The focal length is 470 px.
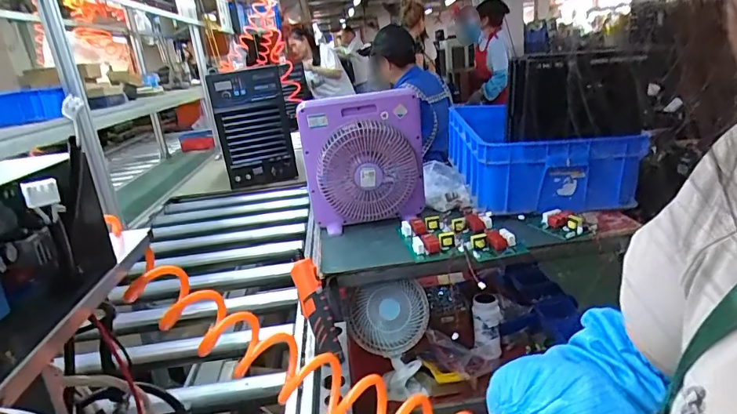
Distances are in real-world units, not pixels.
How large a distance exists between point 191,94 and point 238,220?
0.856 metres

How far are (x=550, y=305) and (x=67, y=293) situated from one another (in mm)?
1346

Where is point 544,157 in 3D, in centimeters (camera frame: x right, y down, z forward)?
(43.1, -12.2, 113.8)

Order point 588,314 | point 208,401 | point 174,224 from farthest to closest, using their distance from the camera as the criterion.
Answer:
point 174,224, point 208,401, point 588,314

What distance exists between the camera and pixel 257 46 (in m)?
2.523

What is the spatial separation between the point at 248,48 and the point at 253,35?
0.232ft

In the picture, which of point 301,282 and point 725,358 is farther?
point 301,282

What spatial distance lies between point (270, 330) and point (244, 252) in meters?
0.427

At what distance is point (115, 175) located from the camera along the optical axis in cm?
236.0

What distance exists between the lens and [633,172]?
1.170m

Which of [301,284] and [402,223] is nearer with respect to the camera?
[301,284]

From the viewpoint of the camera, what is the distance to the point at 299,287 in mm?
826

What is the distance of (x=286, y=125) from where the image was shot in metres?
1.824

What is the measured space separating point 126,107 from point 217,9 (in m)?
0.913

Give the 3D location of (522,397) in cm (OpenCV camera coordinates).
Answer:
(11.0, 13.5, 33.1)

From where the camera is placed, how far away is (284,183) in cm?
185.4

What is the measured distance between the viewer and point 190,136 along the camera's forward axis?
259.3 cm

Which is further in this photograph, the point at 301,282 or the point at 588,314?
the point at 301,282

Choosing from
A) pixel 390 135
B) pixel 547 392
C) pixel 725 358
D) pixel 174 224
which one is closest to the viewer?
pixel 725 358

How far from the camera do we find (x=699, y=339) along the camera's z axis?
0.779ft

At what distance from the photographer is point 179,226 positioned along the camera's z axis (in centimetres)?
148.2

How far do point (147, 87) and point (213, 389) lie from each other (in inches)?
57.33

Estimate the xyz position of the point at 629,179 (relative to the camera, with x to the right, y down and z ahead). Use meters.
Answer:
(0.657, -0.068, 1.172)
